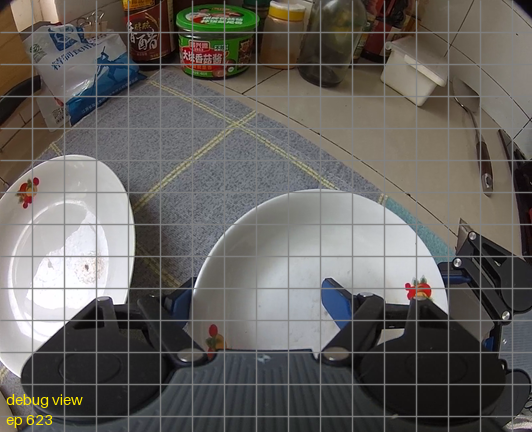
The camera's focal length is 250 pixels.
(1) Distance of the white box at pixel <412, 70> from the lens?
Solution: around 27.8 centimetres
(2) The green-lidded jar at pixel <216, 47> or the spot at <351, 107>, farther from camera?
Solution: the spot at <351, 107>
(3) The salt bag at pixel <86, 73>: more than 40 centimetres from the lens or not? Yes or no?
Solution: no
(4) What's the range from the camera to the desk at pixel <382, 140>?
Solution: around 26.1 centimetres
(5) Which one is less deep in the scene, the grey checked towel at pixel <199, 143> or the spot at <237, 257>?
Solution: the spot at <237, 257>
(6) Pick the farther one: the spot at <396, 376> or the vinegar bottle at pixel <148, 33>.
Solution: the vinegar bottle at pixel <148, 33>
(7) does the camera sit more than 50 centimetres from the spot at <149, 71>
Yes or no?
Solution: no
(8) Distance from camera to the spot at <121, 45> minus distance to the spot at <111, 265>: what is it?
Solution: around 7.0 centimetres
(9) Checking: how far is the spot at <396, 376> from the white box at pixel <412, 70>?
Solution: around 41.3 centimetres
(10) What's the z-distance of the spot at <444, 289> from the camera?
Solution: around 14.0 centimetres
